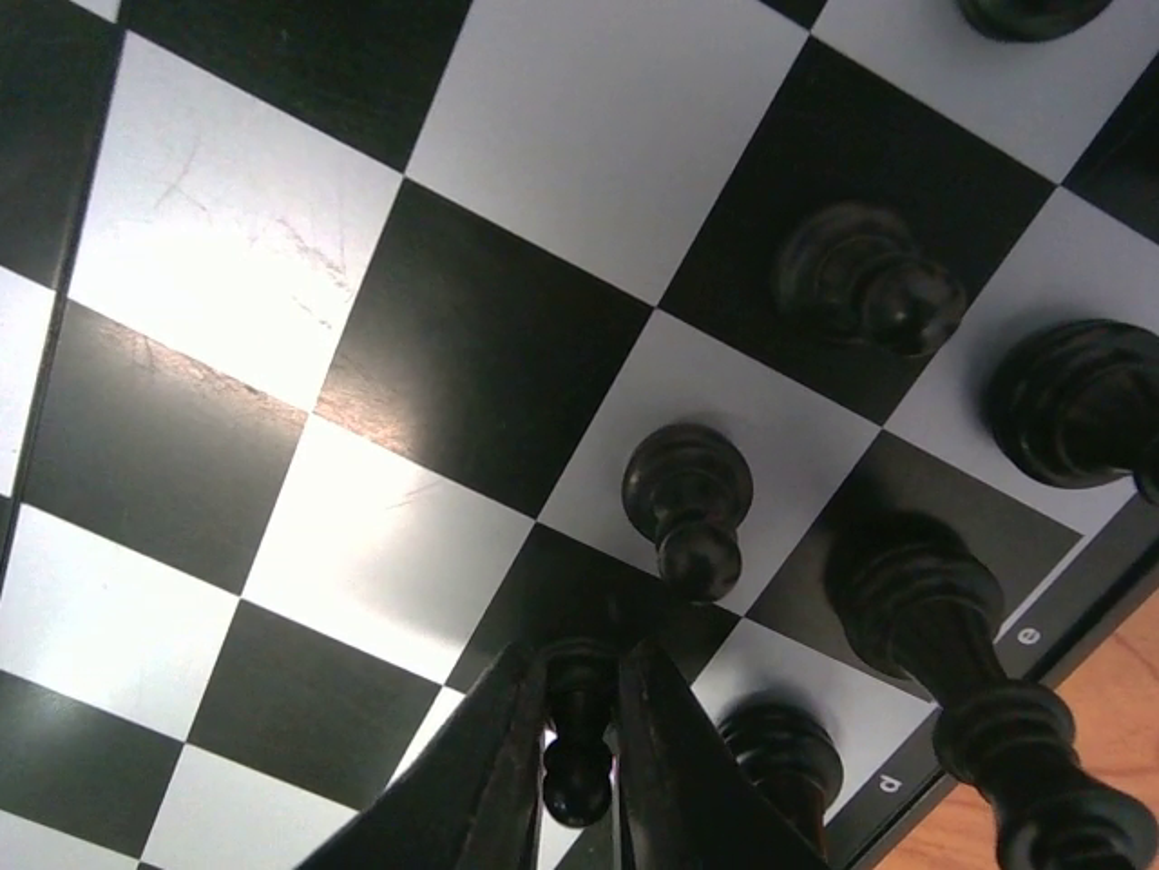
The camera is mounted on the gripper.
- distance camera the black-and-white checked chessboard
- roughly 0.082 metres
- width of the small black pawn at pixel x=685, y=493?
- roughly 0.014 metres
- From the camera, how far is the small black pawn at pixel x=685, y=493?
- roughly 0.078 metres
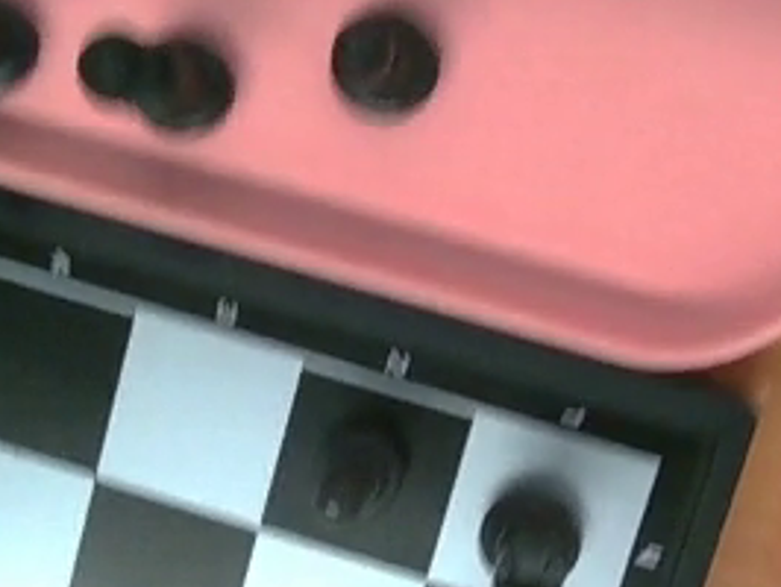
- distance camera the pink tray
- roughly 0.207 metres
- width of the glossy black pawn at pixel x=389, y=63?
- roughly 0.018 metres
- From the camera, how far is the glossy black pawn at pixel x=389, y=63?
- roughly 0.197 metres
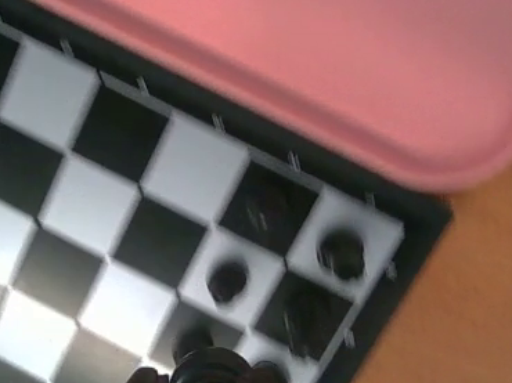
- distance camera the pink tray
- roughly 0.202 metres
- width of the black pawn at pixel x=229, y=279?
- roughly 0.018 metres
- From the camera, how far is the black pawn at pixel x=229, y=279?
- roughly 0.212 metres
